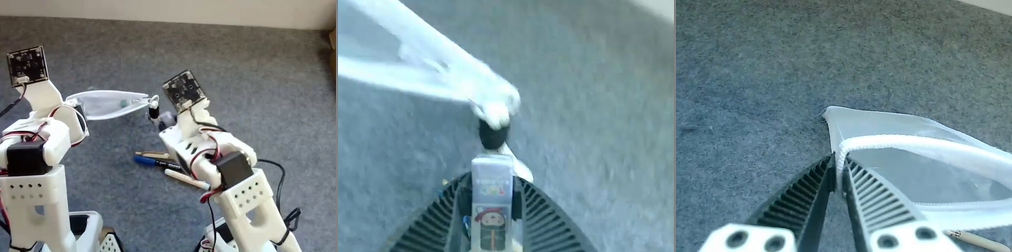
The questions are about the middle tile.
Measure the short white stick located at (x=490, y=213) to the point at (x=637, y=155), straight line. In mm, please. Digits only.
Answer:
245
The short white stick located at (x=490, y=213) and the point at (x=620, y=51): how much farther off is the second one (mm)? Digits only.
Answer:
246
Estimate the camera's range to the point at (x=637, y=155). In mm, please. Digits only.
Answer:
305
